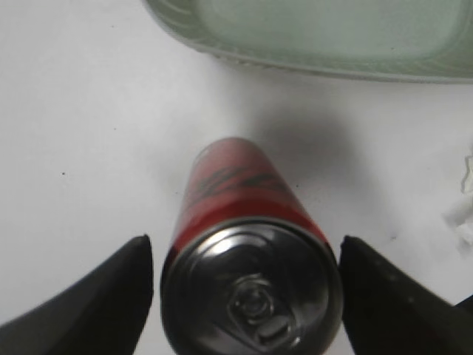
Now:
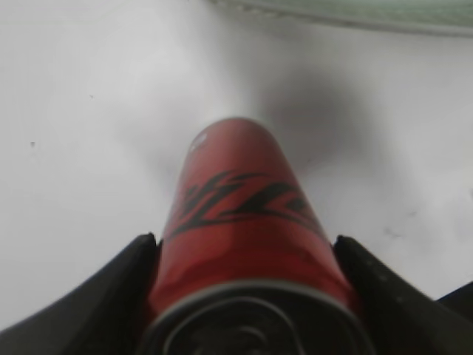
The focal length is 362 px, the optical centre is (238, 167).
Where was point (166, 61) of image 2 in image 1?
[183, 106]
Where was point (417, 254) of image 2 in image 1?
hidden
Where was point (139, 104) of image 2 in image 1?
[159, 141]
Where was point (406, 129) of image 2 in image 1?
[383, 163]
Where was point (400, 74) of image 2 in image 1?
[375, 117]
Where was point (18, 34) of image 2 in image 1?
[64, 84]
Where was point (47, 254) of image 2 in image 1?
[71, 273]
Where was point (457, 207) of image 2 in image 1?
[434, 232]
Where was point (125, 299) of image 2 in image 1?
on the gripper
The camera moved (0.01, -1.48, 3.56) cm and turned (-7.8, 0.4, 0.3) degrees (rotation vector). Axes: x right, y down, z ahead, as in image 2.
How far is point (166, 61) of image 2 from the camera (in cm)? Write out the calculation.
In image 1: (183, 106)
Lens distortion: small
Corrected for the turn = (183, 106) rotated by (7.8, -0.4, -0.3) degrees = (178, 54)
Shift in x = 178 - 166 = 12 px
Pixels from centre = 178 - 238 = -60 px
Depth = (focal length · move right - pixels from centre · move ahead) / shift = (362 · 0.01 - (-60) · 3.56) / 12 = (3.62 - (-213.6)) / 12 = 217.22 / 12 = 18.1 cm
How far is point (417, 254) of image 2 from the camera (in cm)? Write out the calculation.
In image 1: hidden, so can't triangulate
Estimated depth ≈ 23.7 cm
